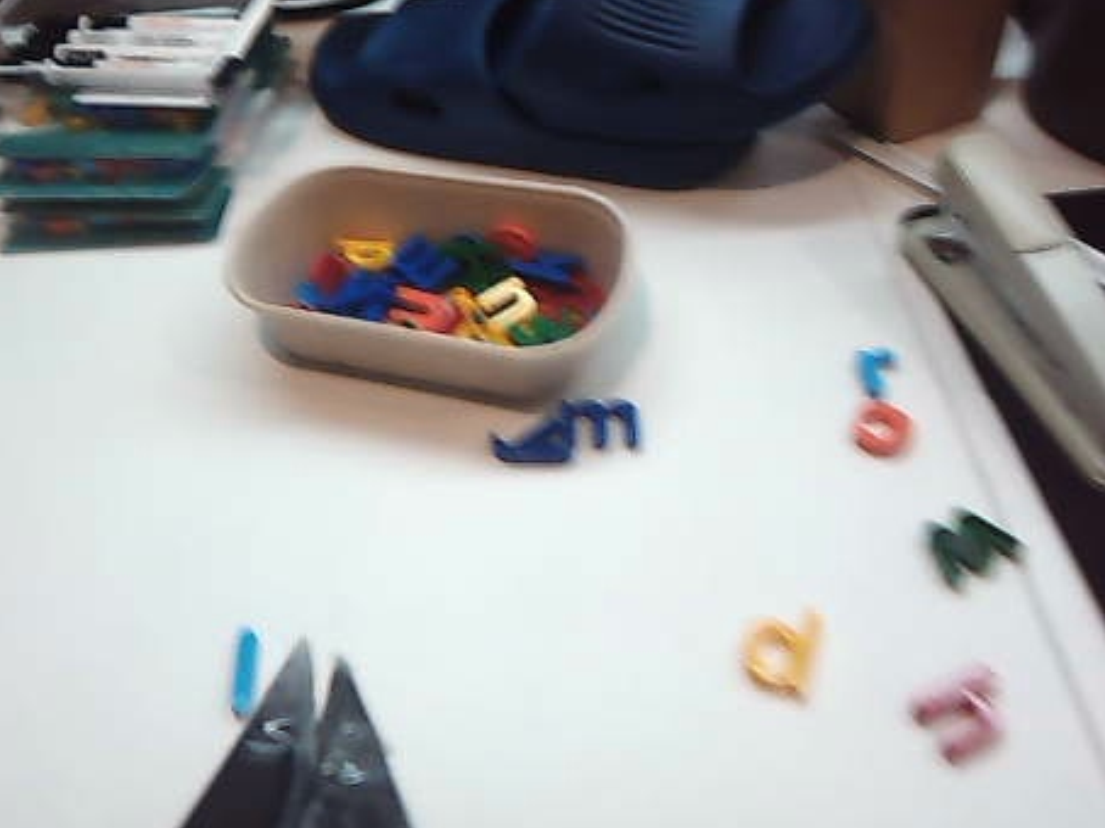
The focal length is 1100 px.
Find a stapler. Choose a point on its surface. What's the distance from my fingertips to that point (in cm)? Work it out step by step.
Where the fingertips would meet: pixel (317, 690), depth ≈ 9.6 cm
Stapler: pixel (994, 249), depth ≈ 47.4 cm
Ahead = object depth − fingertip depth = 47.4 − 9.6 = 37.8 cm
Right of the fingertips ≈ 25.3 cm
Down from the fingertips ≈ -4.1 cm
Distance = √(ahead² + right² + down²) = √(37.8² + 25.3² + (-4.1)²) = 45.7 cm
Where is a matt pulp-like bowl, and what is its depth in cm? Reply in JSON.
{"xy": [354, 200], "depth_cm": 57.5}
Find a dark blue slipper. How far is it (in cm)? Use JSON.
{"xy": [641, 69], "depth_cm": 55.6}
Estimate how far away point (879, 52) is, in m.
0.577
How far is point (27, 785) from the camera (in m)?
0.394
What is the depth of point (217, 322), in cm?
56.6
